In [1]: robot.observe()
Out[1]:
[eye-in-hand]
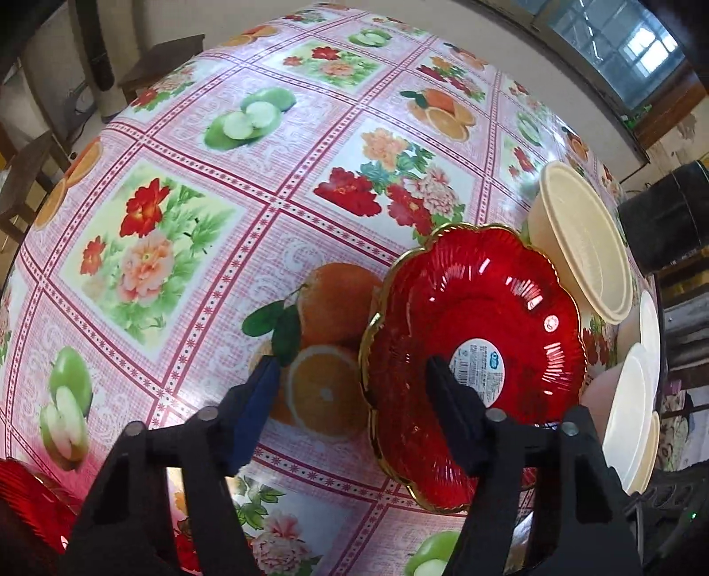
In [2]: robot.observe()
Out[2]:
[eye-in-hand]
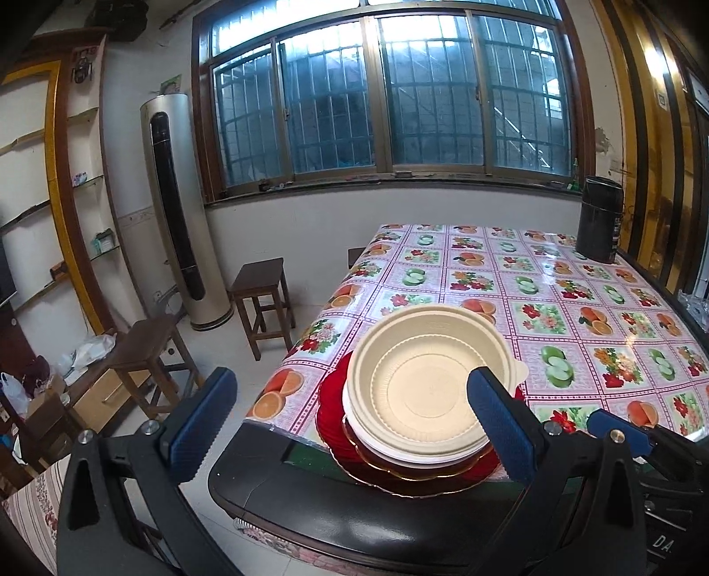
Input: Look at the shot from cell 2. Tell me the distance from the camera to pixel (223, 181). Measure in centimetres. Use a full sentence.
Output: Relative to the camera, pixel (223, 181) sits at a depth of 183.7 cm.
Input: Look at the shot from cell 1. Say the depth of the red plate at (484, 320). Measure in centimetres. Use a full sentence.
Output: From the lens, the red plate at (484, 320) is about 14.3 cm away.
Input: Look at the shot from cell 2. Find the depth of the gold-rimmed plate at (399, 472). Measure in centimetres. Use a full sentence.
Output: Along the camera's viewing axis, the gold-rimmed plate at (399, 472) is 18.6 cm out.
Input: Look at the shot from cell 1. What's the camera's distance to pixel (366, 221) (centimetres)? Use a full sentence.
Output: The camera is separated from pixel (366, 221) by 15.2 cm.
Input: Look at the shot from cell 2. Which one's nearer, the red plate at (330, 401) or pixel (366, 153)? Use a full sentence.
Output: Between the red plate at (330, 401) and pixel (366, 153), the one that comes first in depth is the red plate at (330, 401).
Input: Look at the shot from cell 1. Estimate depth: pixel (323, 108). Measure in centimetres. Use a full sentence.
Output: Relative to the camera, pixel (323, 108) sits at a depth of 17.5 cm.
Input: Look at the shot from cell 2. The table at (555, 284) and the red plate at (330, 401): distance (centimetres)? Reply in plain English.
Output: Straight-line distance, the table at (555, 284) to the red plate at (330, 401): 52.2 cm.
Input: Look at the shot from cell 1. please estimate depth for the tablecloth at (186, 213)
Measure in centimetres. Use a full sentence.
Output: In camera coordinates, the tablecloth at (186, 213) has a depth of 12.9 cm.
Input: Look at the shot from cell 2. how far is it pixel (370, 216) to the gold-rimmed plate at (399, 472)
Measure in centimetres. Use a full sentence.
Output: The real-world distance between pixel (370, 216) and the gold-rimmed plate at (399, 472) is approximately 148.1 cm.
